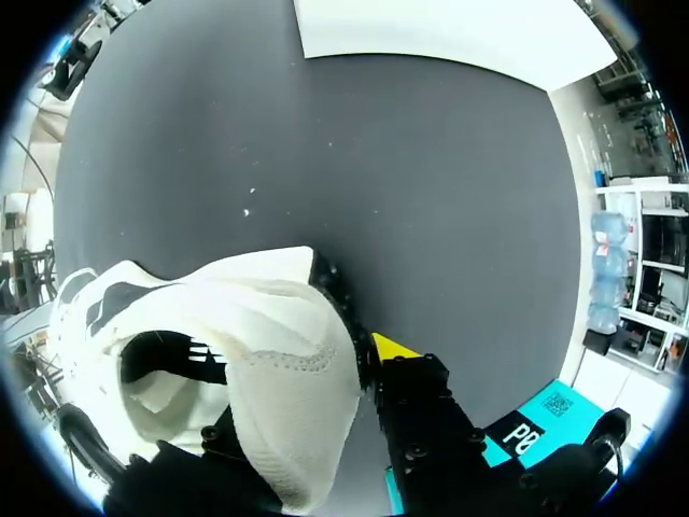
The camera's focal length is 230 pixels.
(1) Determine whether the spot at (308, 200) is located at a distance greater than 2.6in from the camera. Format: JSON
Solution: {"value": true}
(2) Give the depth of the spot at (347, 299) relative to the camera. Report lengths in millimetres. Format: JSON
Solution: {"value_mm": 147}
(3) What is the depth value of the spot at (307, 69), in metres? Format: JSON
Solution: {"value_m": 0.128}
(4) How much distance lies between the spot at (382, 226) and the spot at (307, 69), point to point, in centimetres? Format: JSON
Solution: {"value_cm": 13.3}
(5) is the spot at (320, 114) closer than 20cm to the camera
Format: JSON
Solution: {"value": true}
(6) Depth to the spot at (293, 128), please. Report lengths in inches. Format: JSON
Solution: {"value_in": 5.2}
